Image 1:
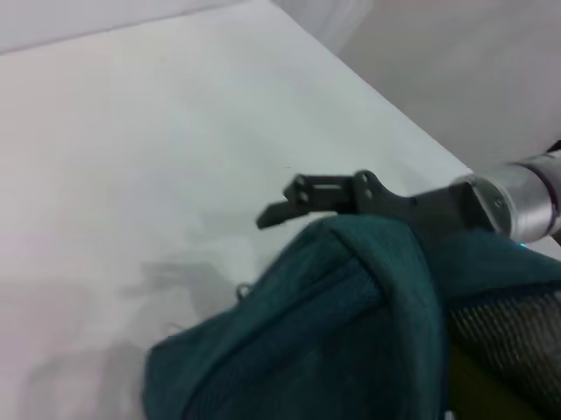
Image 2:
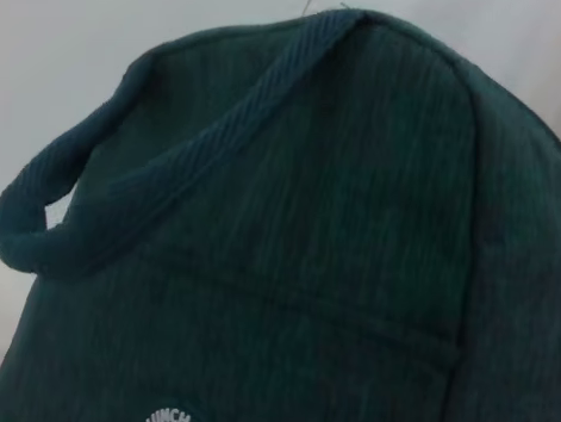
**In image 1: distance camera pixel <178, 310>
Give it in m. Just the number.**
0.35

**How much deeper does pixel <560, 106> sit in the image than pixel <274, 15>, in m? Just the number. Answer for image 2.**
0.98

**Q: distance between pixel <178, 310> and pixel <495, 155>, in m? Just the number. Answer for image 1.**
1.51

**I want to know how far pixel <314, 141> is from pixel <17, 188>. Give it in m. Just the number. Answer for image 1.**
0.34

